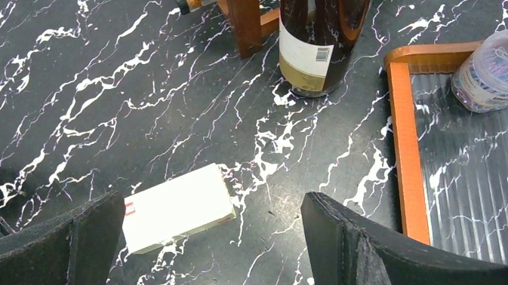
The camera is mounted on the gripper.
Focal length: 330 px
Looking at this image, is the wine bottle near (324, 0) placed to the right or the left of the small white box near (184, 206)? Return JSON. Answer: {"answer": "right"}
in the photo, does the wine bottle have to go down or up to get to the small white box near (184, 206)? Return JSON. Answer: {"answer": "down"}
